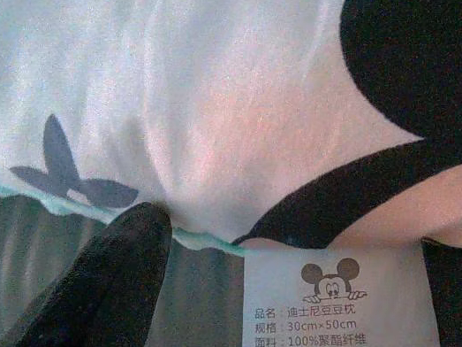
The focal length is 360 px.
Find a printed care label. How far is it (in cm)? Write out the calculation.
Location: (336, 334)
Endpoints: (242, 327), (436, 327)
Apparent span = 436 - 242 = 194 px
Actual span ≈ 5.2 cm
Depth = focal length × actual span / apparent span = 360 × 5.2 / 194 = 9.6 cm
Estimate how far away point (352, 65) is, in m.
0.065
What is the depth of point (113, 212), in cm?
10.5
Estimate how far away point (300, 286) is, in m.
0.095
